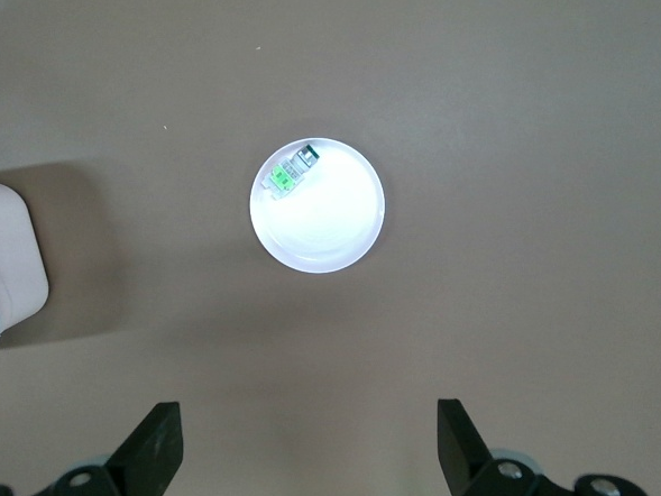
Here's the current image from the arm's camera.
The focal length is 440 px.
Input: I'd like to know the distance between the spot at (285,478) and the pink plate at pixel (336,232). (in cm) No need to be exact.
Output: 40 cm.
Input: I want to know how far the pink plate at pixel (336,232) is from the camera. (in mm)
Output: 615 mm.
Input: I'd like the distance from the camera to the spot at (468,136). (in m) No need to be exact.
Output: 0.59 m.
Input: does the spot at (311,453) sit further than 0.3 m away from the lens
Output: Yes.
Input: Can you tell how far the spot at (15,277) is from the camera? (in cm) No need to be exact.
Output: 56 cm.
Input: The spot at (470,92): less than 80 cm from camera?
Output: Yes.
